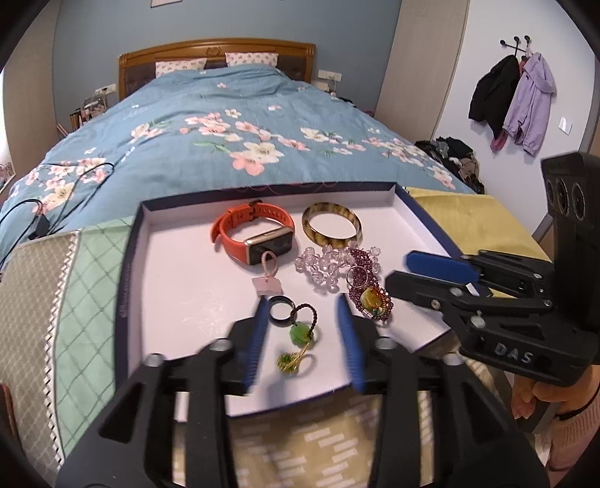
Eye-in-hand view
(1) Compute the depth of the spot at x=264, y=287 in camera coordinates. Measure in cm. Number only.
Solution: 16.6
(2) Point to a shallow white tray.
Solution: x=420, y=229
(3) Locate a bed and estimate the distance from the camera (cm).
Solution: x=225, y=112, 68.5 cm
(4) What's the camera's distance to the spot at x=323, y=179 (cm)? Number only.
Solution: 45.2
